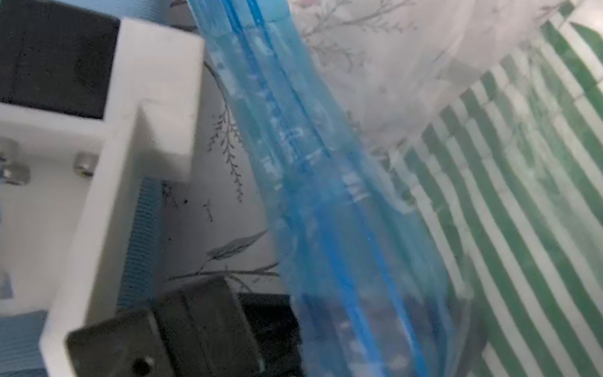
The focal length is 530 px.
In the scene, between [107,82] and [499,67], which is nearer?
[107,82]

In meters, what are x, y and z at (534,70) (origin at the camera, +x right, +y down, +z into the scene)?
(0.088, -0.042, 0.192)

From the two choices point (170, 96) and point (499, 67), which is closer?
point (170, 96)

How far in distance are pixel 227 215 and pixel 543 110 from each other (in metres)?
0.132

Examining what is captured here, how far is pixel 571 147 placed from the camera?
0.554ft

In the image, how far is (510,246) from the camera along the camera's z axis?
0.165 meters

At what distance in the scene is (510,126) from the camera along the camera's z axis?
0.614 ft

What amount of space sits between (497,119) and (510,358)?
84 millimetres

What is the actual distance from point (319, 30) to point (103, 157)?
0.473 ft

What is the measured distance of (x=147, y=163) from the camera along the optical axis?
137mm

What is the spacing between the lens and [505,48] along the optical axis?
0.204 m

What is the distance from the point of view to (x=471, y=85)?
0.204m

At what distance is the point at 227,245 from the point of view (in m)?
0.227

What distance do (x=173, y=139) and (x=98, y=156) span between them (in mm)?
16

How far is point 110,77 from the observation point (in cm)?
13.9

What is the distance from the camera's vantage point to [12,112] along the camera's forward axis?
0.136 meters

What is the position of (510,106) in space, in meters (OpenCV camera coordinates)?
(0.078, -0.029, 0.191)

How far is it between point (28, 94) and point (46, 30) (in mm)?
16

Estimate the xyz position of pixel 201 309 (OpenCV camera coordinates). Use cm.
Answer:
(-1.9, 2.3, 11.1)

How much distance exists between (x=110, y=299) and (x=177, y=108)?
0.144 ft
